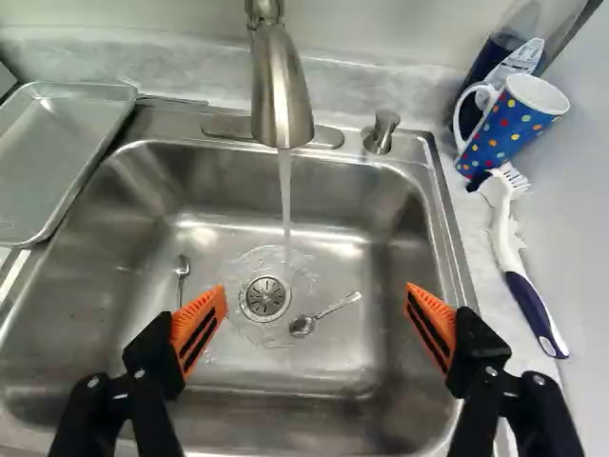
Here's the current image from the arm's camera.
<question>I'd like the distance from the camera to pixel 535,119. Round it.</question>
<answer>Roughly 11 inches.</answer>
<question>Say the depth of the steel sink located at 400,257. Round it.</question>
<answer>Somewhere near 17 inches.</answer>
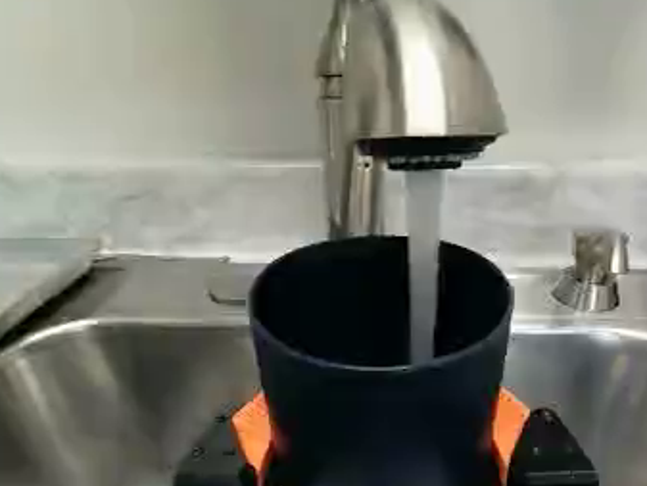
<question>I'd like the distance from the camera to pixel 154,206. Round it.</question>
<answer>Roughly 19 inches.</answer>
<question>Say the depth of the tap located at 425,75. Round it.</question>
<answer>Somewhere near 6 inches.</answer>
